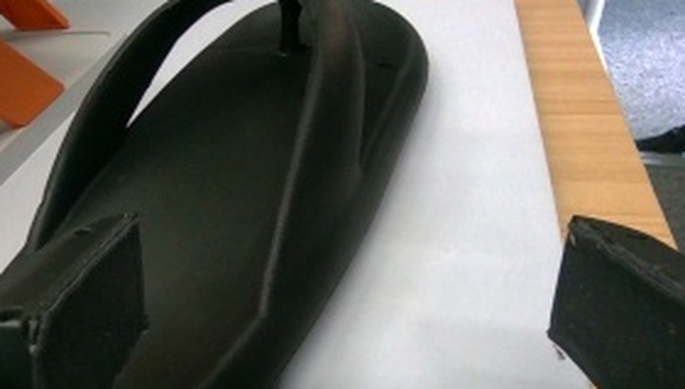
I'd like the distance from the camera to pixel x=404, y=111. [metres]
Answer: 0.217 m
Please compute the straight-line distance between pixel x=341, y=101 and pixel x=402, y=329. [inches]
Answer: 2.9 in
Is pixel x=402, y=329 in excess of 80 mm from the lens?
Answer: yes
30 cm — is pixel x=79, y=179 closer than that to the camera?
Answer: yes
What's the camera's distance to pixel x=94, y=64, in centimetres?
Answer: 29.4 cm
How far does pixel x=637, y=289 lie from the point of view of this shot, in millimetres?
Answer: 80 mm
